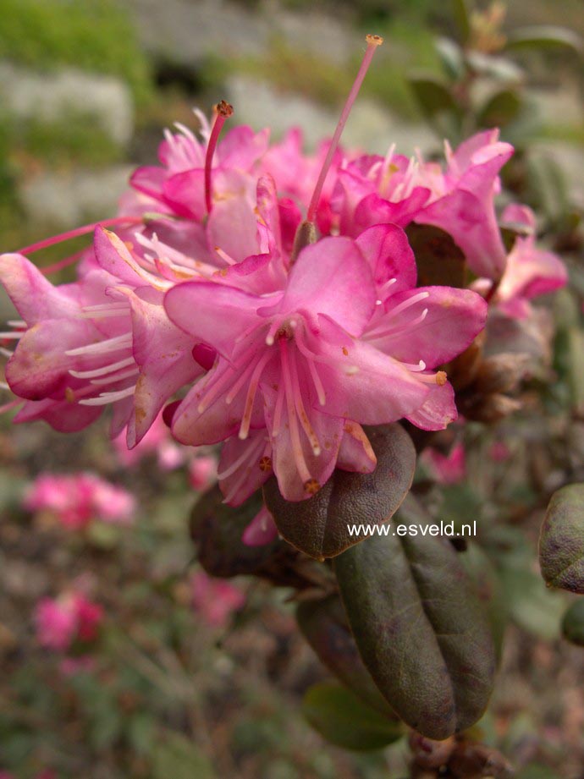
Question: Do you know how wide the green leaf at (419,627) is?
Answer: 0.016 m

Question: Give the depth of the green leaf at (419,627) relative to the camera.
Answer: 0.119 m

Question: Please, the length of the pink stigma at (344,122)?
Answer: 0.023 m

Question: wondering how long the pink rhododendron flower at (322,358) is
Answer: 0.037 m

